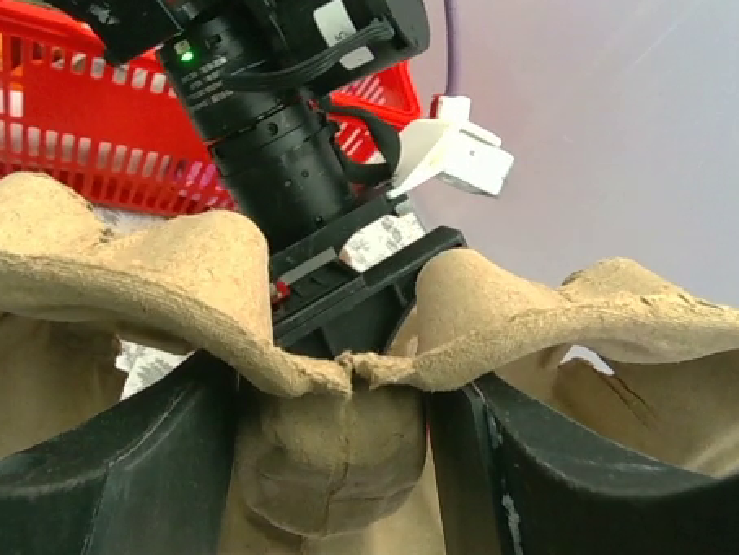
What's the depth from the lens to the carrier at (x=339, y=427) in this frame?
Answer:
4.3in
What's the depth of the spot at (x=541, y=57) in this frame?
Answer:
30.2in
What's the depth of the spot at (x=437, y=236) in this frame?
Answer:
11.6in
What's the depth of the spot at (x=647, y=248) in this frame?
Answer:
27.4in
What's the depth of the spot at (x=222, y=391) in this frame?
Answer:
4.6in
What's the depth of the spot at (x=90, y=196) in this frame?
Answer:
25.6in
